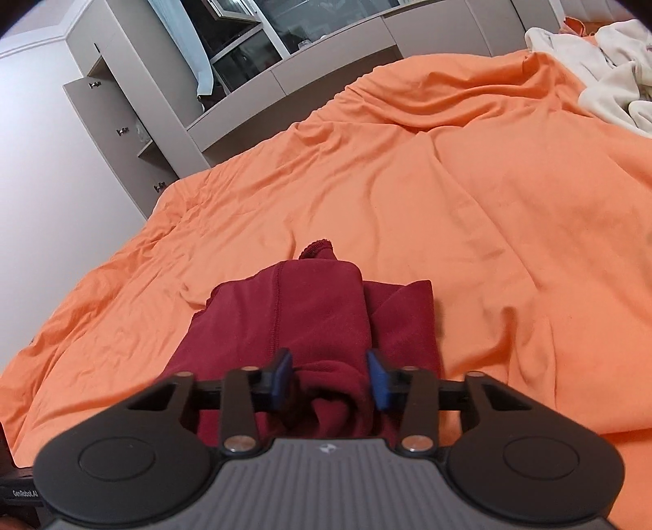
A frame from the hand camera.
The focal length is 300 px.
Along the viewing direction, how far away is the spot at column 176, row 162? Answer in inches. 70.4 inches.
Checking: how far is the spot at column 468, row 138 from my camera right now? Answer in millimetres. 361 millimetres.
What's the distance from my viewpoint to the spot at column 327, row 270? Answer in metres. 0.217 metres.
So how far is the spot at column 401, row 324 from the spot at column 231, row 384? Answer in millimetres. 112 millimetres.
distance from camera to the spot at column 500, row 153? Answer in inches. 11.0 inches.
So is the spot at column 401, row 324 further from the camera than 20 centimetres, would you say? No.
